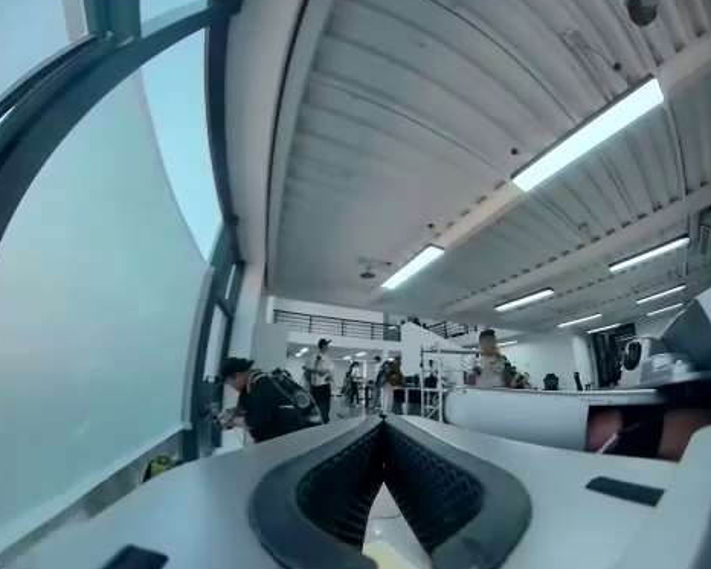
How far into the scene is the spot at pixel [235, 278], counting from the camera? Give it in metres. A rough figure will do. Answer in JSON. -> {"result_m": 2.7}
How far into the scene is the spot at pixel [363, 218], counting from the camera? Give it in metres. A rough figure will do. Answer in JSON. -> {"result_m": 2.4}
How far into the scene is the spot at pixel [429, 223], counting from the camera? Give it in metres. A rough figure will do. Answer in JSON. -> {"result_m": 2.4}
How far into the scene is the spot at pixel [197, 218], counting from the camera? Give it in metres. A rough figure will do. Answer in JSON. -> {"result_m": 1.4}
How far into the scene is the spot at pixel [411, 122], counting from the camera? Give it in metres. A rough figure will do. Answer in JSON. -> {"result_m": 1.4}
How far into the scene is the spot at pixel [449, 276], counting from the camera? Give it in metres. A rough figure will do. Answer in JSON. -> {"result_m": 3.5}
